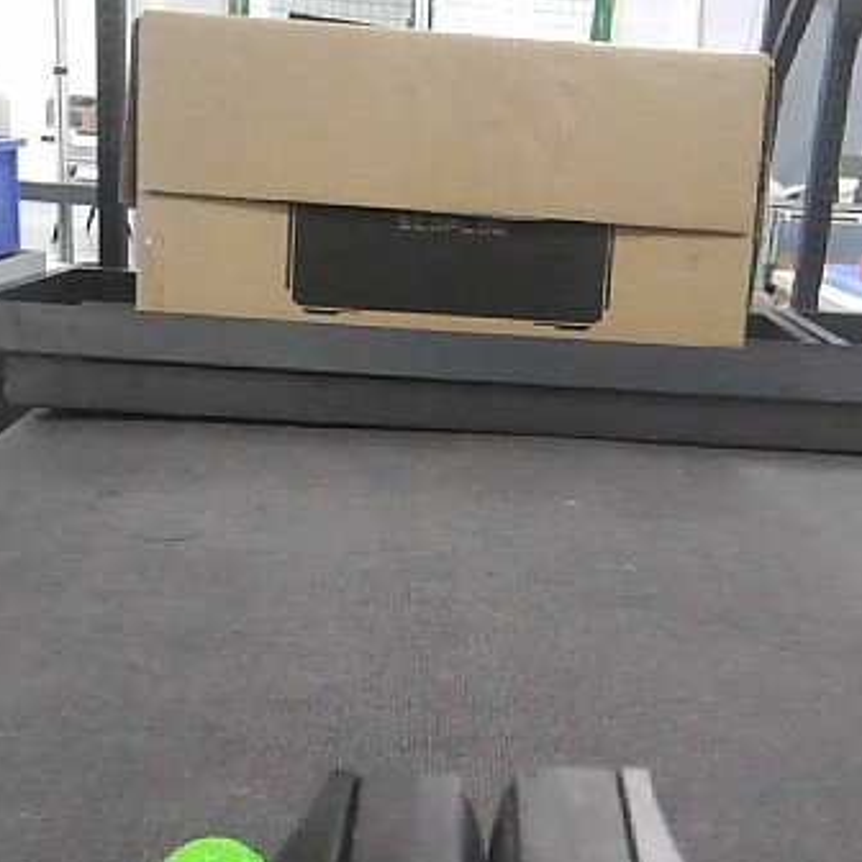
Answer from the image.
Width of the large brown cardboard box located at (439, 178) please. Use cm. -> 20.9 cm
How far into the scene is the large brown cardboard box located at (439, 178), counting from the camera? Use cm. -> 91.2 cm
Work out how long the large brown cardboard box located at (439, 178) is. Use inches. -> 17.8 in
